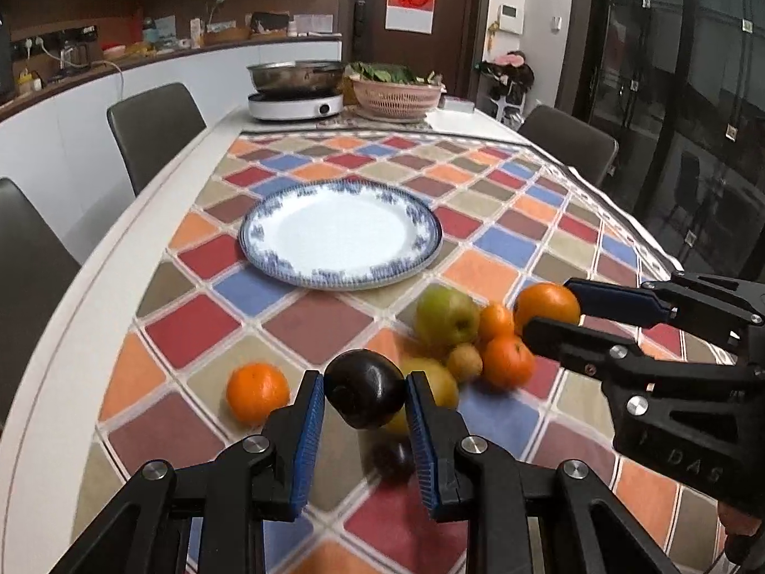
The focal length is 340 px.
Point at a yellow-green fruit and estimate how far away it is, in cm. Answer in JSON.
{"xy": [465, 362], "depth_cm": 22.1}
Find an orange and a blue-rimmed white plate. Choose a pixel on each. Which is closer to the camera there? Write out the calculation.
Orange: pixel (258, 389), depth ≈ 18.8 cm
Blue-rimmed white plate: pixel (326, 234), depth ≈ 36.6 cm
Depths: 18.8 < 36.6
Closer: orange
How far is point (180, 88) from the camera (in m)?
0.782
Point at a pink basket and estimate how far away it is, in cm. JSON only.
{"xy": [385, 100], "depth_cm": 71.2}
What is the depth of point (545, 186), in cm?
54.6
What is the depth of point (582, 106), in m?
1.462
